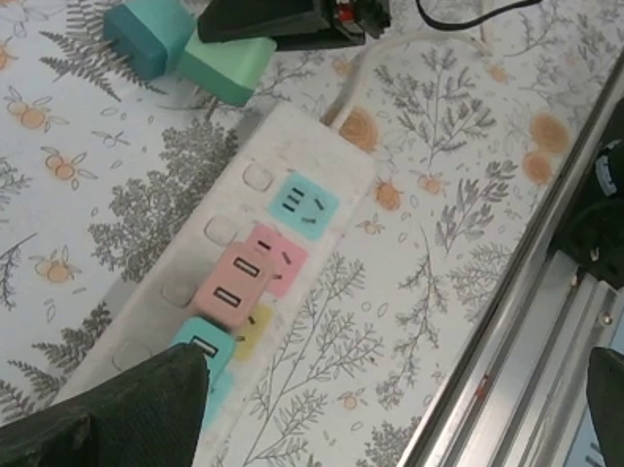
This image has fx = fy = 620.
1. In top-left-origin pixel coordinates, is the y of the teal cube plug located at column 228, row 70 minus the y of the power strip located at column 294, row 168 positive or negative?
Negative
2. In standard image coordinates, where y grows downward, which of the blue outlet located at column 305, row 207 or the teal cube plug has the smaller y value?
The teal cube plug
